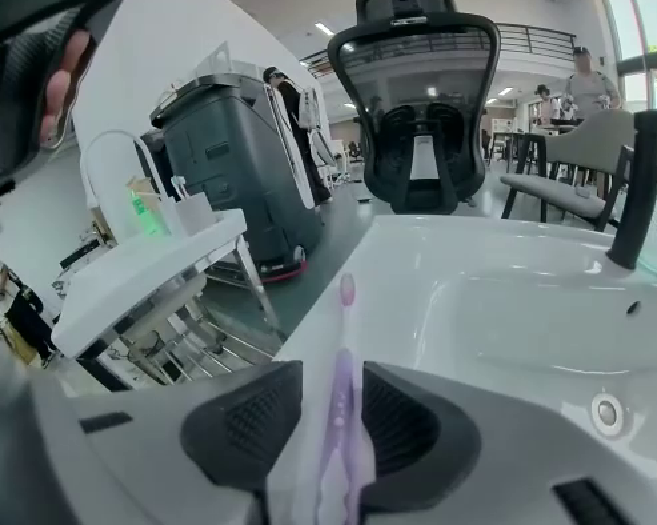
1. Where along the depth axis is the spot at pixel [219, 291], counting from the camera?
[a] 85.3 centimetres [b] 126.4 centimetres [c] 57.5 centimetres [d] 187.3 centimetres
b
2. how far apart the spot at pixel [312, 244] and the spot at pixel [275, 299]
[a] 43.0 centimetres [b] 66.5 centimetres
a
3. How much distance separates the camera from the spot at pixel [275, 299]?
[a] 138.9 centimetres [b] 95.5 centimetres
b
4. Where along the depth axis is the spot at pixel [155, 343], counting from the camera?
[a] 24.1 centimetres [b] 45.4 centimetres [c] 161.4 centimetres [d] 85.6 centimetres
d
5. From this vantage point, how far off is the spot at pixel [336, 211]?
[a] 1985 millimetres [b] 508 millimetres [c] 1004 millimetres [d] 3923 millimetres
a
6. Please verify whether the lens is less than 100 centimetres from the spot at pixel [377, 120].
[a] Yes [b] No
a
